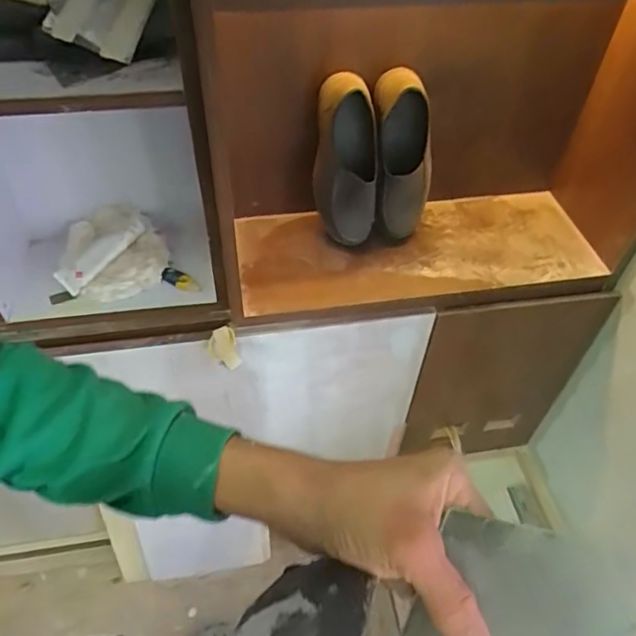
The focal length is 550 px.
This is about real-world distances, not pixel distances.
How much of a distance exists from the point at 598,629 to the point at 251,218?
0.90 m

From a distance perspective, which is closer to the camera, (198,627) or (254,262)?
(254,262)

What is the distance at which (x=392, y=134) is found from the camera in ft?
3.12

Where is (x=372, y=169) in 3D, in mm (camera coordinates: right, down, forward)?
(97, -262, 974)

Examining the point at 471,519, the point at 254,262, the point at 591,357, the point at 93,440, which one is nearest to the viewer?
the point at 471,519

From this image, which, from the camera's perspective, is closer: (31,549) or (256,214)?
(256,214)

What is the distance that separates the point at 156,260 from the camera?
0.94 meters

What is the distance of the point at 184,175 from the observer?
0.87m

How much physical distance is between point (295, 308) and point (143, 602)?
87.8 centimetres

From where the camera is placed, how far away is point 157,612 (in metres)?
1.29

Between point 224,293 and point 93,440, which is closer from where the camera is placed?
point 93,440

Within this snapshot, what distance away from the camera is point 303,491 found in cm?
28.0

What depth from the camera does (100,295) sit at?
0.89m

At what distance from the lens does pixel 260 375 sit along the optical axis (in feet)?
3.08

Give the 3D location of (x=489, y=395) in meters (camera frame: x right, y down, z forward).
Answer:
(0.374, 0.169, 1.199)

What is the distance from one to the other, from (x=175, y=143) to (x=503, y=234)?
2.007ft

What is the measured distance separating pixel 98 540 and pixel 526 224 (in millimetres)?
1226

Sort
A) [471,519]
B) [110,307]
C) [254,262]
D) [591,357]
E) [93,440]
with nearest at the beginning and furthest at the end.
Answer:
[471,519] → [93,440] → [110,307] → [254,262] → [591,357]

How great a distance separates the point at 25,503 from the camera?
131.3 centimetres

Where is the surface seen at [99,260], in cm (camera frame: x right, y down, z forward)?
(-36.4, -9.6, 91.7)

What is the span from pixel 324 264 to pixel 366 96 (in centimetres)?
28.5

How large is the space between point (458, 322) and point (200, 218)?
49.6cm

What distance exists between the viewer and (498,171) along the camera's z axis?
1.16 meters
